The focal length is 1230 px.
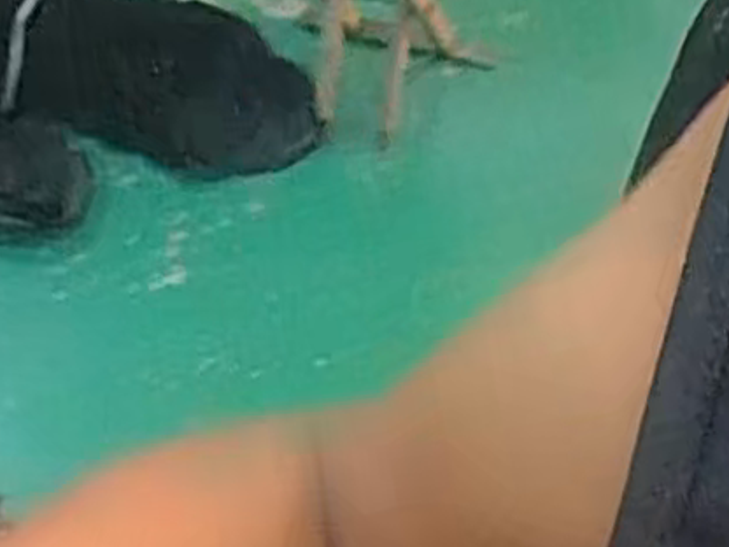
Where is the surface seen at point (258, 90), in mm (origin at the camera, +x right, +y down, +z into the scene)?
(-130, -227, 1579)

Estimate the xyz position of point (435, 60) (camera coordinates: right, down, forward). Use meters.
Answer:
(0.097, -0.280, 1.651)

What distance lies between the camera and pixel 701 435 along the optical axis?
0.220 meters

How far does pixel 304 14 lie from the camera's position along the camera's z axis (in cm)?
172.1

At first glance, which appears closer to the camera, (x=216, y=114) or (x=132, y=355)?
(x=132, y=355)

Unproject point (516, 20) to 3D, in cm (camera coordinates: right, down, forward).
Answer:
(21.3, -34.8, 172.2)

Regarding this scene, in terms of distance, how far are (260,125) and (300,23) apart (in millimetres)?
211

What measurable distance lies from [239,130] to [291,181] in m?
0.132

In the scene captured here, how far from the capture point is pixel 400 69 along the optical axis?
5.391ft

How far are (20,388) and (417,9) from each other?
0.667 meters

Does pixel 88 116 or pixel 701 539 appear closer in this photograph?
pixel 701 539

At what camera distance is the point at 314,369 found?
54.00 inches

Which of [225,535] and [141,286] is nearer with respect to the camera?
[225,535]

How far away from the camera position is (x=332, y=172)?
1.485m

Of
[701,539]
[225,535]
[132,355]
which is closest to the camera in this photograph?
[701,539]

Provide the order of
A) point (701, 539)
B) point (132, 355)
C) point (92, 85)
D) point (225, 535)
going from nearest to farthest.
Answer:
point (701, 539)
point (225, 535)
point (132, 355)
point (92, 85)

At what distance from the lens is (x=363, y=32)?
1.647 meters

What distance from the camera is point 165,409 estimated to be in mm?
1345

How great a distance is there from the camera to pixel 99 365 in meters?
1.351

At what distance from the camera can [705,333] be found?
218 mm

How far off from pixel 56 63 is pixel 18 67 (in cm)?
4.4

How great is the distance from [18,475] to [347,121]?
0.638 m

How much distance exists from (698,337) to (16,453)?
116.5cm
